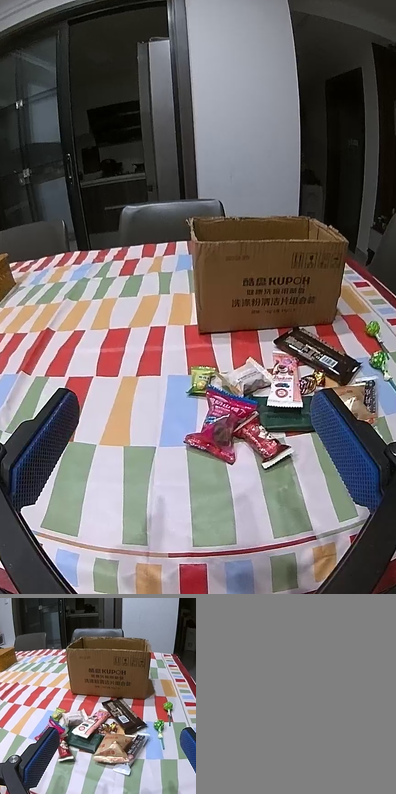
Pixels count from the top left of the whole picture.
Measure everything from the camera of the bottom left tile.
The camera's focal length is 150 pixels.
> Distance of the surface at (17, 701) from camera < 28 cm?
No
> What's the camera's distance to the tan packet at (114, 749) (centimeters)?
25.6 cm
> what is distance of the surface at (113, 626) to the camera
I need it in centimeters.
150.7 cm
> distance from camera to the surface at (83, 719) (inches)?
14.1 in
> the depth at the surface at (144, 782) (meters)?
0.222 m
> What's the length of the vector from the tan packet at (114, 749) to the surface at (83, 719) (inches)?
5.0 in
